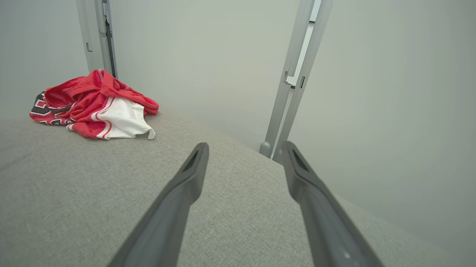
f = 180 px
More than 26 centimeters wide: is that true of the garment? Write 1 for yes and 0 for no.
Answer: 0
